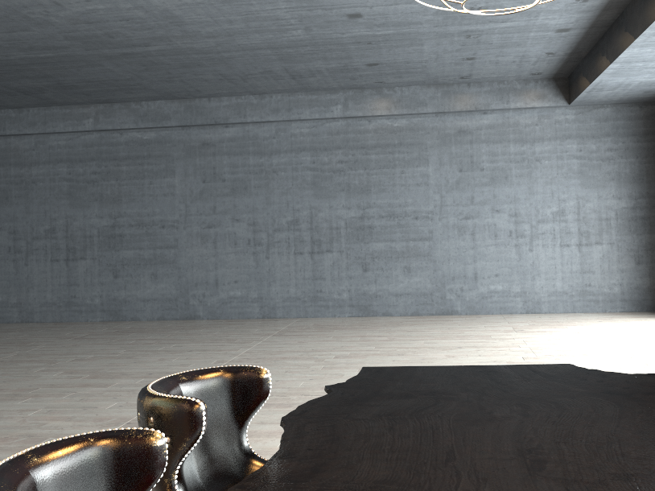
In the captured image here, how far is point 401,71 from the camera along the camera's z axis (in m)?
12.1

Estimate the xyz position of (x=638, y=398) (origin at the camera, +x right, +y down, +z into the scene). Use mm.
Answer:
(1034, 509, 2370)

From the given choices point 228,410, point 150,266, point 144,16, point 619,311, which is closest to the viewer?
point 228,410

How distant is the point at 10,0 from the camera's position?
8.15 m

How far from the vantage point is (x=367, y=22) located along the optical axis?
365 inches

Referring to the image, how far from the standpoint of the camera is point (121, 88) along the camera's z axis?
12.9m

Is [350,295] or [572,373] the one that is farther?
[350,295]

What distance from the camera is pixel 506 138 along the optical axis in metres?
13.2

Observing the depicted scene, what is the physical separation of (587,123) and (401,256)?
4.22 meters

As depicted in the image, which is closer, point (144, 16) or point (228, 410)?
point (228, 410)

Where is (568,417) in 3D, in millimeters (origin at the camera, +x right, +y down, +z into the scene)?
(730, 520, 2168)

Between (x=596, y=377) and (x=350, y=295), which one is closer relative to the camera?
(x=596, y=377)

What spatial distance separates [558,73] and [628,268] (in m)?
3.77

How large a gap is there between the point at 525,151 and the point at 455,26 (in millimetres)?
4255

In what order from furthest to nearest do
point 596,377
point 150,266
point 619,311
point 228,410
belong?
point 150,266
point 619,311
point 596,377
point 228,410

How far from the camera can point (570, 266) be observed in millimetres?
13062

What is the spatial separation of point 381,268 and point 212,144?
13.5 feet

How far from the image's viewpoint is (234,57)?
10.9 m

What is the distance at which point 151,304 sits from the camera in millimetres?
14279

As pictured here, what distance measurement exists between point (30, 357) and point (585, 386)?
8979 millimetres

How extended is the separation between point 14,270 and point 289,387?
9542 mm

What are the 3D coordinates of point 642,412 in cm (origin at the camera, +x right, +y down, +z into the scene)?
(97, 51, 219)

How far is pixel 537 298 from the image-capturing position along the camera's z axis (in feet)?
43.2
